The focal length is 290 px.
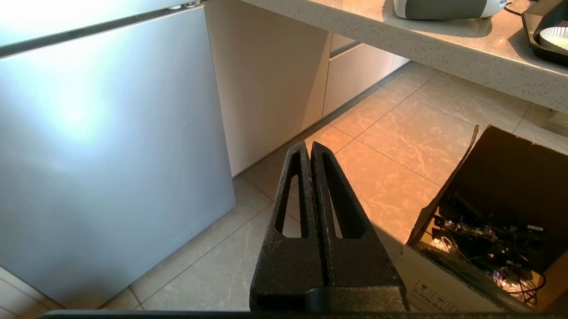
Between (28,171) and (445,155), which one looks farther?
(445,155)

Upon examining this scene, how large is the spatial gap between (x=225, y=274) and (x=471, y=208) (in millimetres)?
943

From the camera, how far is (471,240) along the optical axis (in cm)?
105.4

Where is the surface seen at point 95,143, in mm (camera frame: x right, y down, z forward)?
(-421, -37, 630)

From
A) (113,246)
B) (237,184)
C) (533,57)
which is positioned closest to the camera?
(533,57)

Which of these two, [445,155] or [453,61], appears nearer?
[453,61]

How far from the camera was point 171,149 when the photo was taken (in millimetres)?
791

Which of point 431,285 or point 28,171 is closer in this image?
point 28,171

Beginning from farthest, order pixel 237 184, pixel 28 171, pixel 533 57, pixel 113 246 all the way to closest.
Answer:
pixel 237 184 > pixel 113 246 > pixel 28 171 > pixel 533 57

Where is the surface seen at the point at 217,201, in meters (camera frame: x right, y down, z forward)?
(-0.249, 0.156, 1.062)

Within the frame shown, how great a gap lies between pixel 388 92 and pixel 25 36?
176.2cm

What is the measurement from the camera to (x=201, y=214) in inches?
40.76

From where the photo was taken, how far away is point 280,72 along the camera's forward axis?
3.511ft

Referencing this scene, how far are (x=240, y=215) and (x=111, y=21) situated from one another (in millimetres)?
810

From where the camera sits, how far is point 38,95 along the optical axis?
1.690ft

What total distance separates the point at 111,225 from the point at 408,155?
1.30 meters

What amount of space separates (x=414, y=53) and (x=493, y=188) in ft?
3.02

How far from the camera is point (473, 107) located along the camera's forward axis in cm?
175.3

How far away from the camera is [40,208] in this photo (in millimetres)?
615

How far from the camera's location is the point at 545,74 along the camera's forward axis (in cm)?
34.4

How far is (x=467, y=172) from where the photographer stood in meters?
1.10

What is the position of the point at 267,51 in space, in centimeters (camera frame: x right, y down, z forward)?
(-5.7, -37.1, 96.7)

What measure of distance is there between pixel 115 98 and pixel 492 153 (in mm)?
1192
